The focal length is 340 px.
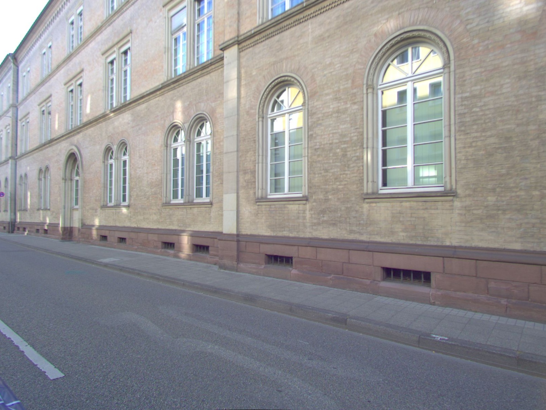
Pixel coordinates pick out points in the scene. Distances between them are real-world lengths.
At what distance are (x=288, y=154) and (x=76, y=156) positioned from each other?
1423cm

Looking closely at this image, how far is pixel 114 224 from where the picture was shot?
1437 cm

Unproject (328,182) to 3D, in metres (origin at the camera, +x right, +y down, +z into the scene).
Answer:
(1.13, -0.44, 7.09)

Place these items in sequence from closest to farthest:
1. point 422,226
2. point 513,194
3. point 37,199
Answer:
point 513,194
point 422,226
point 37,199

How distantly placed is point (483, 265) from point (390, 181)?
2295 mm

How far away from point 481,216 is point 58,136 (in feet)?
69.9

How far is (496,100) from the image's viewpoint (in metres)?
5.28

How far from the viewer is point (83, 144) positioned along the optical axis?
17002 mm

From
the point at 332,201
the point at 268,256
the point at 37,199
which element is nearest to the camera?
the point at 332,201

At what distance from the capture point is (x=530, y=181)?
4.97m

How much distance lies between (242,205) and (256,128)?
1.94 meters

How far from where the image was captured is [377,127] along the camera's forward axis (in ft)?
21.6

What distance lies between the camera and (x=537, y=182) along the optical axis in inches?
193

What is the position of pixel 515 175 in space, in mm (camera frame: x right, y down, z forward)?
(3477, -411, 5072)

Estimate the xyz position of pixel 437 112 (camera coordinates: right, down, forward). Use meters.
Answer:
(3.02, -1.64, 6.42)

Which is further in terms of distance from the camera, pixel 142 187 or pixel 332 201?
pixel 142 187

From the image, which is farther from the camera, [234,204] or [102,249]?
[102,249]

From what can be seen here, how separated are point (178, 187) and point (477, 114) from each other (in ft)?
29.2

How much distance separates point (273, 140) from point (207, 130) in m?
2.92

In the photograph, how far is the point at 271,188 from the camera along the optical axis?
8.48m

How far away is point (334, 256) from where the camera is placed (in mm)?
6883

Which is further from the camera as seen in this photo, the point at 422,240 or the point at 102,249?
the point at 102,249

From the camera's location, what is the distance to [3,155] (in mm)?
28578
